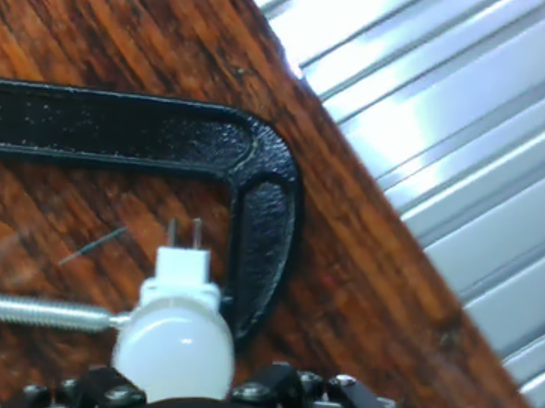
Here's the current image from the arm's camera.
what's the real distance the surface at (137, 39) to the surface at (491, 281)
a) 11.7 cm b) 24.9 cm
b) 24.9 cm
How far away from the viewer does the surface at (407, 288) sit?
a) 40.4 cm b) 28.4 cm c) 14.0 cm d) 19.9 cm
a) 40.4 cm
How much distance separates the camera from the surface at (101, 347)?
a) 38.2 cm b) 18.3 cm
a) 38.2 cm
